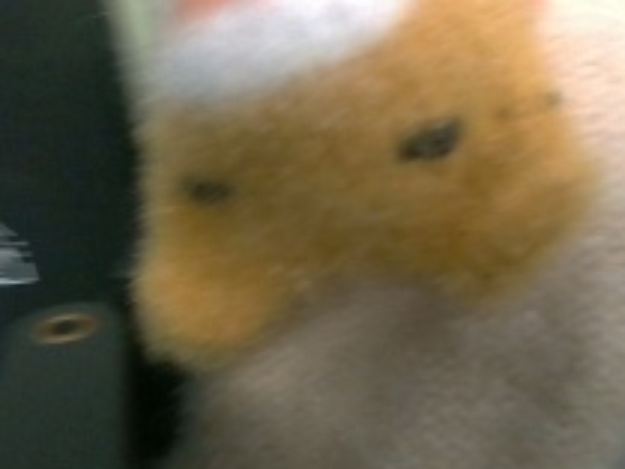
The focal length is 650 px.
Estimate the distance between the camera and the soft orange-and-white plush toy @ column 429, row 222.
0.066 m.

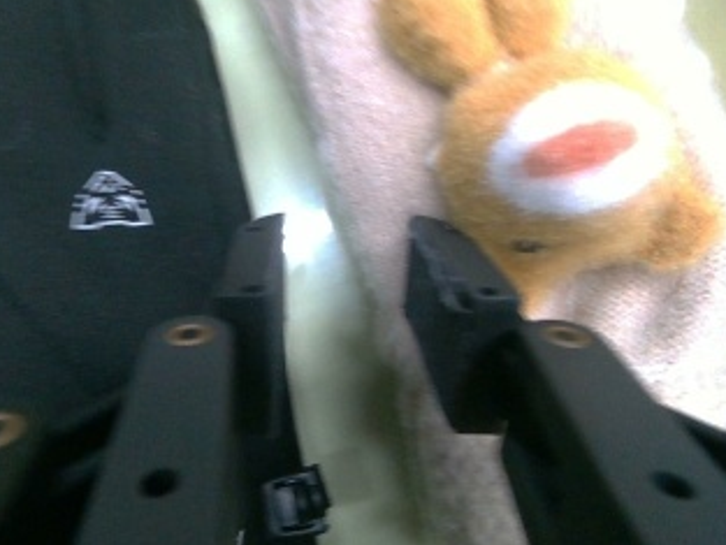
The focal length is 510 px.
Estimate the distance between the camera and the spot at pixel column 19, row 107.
0.099 m.

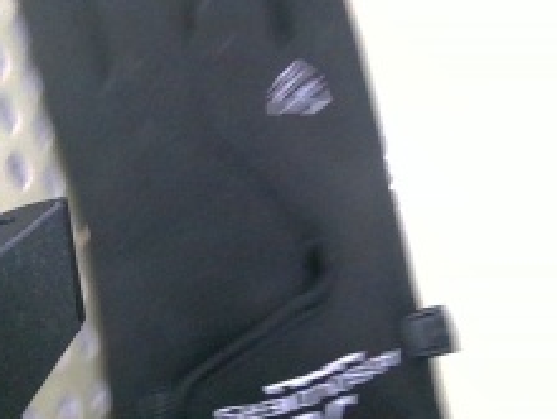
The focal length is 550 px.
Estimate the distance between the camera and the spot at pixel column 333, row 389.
0.139 m.

